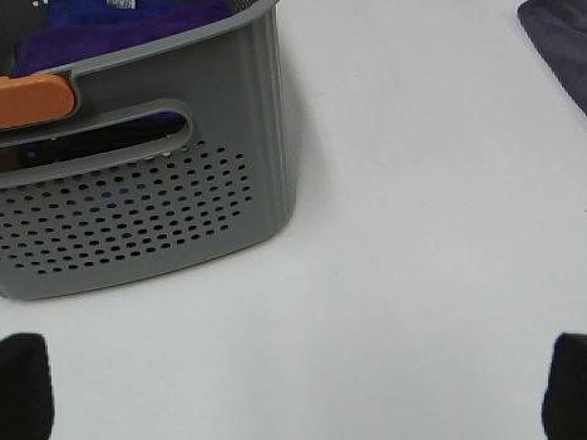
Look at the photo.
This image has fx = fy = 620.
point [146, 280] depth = 44.8 centimeters
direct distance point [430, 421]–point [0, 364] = 30.3 centimeters
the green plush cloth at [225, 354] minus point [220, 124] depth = No green plush cloth in view
